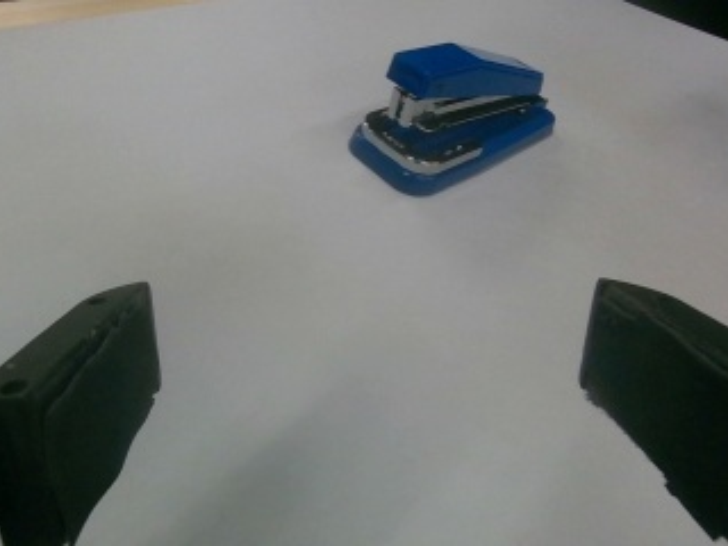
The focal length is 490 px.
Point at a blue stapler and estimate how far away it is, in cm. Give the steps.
Position in the image: (467, 114)
Endpoints: (354, 154), (529, 66)
Size in the image = √((529 - 354)² + (154 - 66)²) = 196 px
Physical size ≈ 10.6 cm
Depth = focal length · physical size / size in the image = 490 · 10.6 / 196 = 26.5 cm
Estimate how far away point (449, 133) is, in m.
0.26
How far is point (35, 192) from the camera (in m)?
0.21
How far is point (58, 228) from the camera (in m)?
0.20
